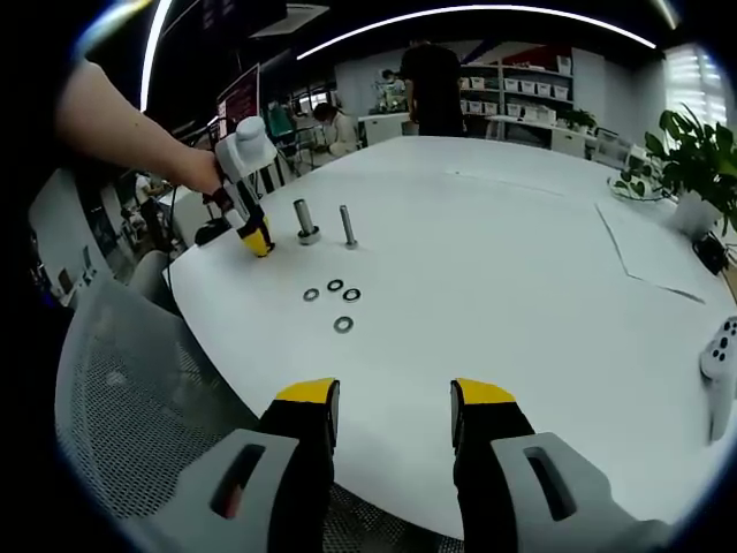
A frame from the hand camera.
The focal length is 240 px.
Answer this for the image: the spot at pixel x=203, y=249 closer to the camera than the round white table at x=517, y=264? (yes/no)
no
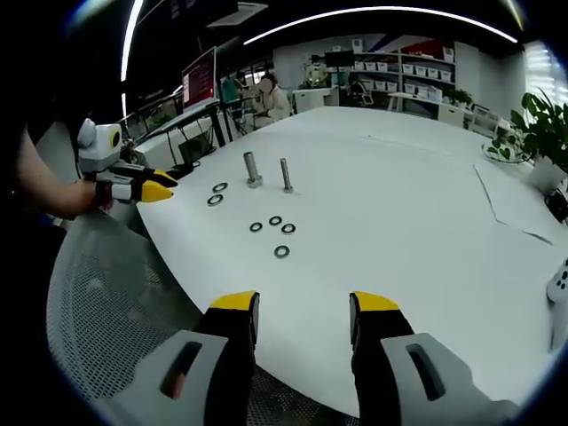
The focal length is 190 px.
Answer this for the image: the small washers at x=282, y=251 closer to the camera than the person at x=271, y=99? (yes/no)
yes
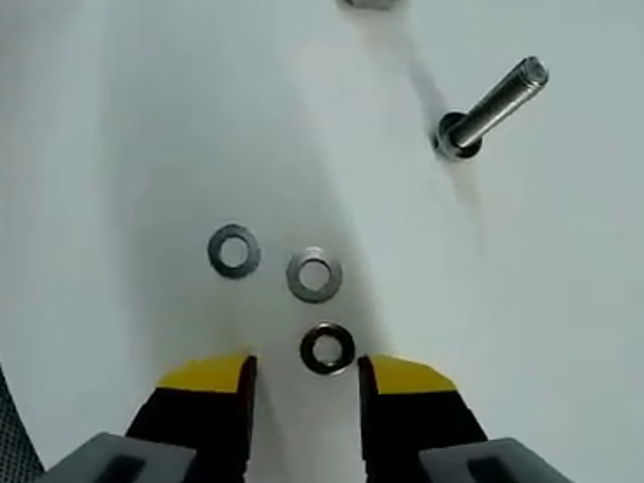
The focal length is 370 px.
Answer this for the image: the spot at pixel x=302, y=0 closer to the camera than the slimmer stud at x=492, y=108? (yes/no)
no
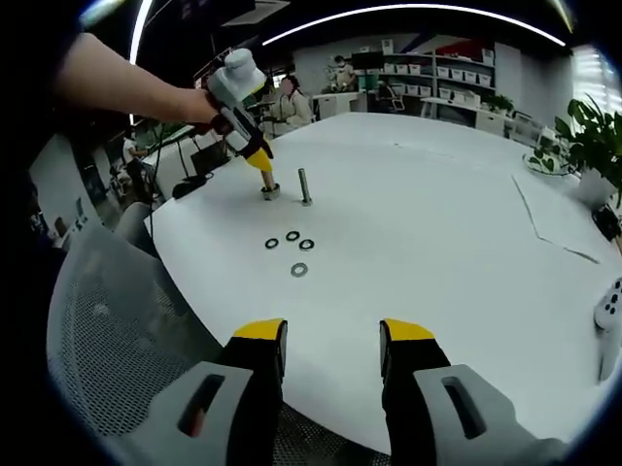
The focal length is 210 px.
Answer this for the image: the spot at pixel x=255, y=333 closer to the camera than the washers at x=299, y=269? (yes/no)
yes
